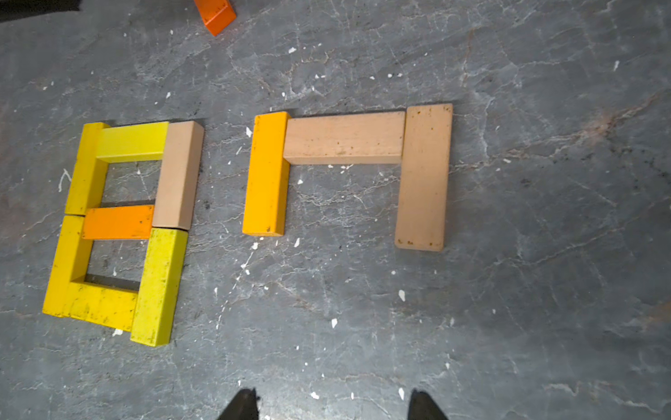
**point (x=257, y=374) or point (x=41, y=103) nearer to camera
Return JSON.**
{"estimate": "point (x=257, y=374)"}

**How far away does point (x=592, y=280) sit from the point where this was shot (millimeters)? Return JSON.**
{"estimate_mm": 167}

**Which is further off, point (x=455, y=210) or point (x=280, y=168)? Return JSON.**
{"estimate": "point (x=280, y=168)"}

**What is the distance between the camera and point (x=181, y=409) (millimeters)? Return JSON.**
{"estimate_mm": 230}

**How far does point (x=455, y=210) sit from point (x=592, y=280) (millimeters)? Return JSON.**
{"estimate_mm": 82}

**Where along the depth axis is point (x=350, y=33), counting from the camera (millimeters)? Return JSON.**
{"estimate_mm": 259}

